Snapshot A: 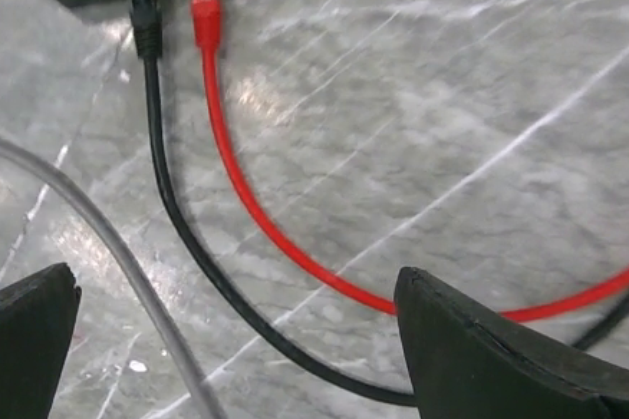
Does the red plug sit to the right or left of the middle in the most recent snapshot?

left

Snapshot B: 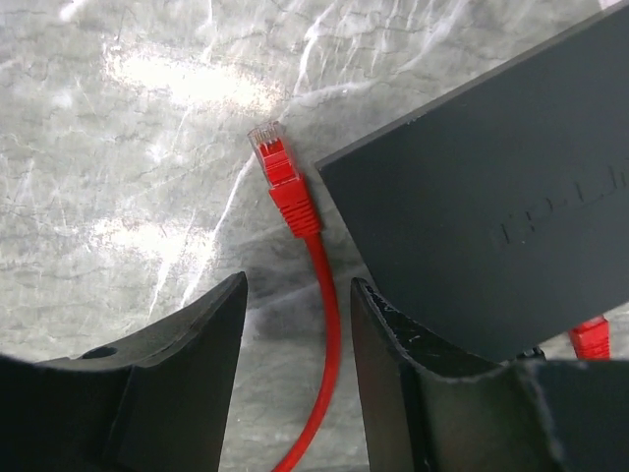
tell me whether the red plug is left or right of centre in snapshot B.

right

